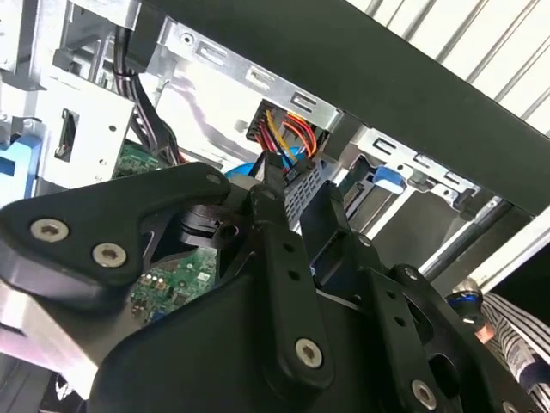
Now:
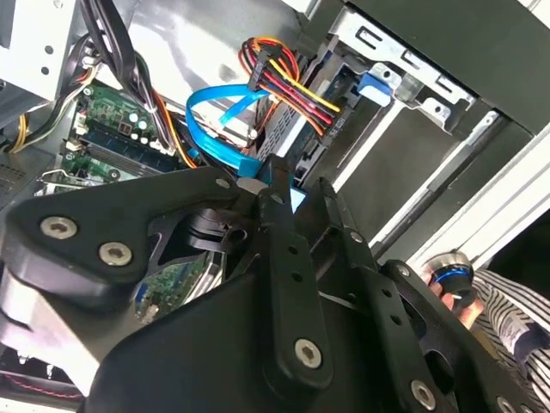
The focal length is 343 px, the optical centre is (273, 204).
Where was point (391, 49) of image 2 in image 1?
[404, 154]
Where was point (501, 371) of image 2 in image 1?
on the gripper
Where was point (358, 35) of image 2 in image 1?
[375, 144]
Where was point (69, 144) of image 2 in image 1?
hidden
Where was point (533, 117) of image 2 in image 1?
[532, 201]
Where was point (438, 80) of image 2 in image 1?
[447, 175]
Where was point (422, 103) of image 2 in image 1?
[432, 188]
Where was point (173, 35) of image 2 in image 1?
[193, 96]
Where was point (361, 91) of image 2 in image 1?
[375, 182]
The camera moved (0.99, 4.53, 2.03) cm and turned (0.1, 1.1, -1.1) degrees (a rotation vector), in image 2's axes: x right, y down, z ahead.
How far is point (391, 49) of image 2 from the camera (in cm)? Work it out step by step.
Same point in image 1: (404, 154)
Lens distortion: small
With the camera's turn undone = (404, 154) rotated by (-0.1, -1.1, 1.1) degrees = (397, 157)
Shift in y = 157 - 49 = 108 px
Pixels from centre = 157 - 204 = -47 px
Depth = (focal length * move down - pixels from centre * move ahead) / shift = (343 * 4.53 - (-47) * 2.03) / 108 = (1553.79 - (-95.41)) / 108 = 1649.2 / 108 = 15.3 cm
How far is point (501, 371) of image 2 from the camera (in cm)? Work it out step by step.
Same point in image 1: it moves with the camera, so can't triangulate
Depth ≈ 8.8 cm
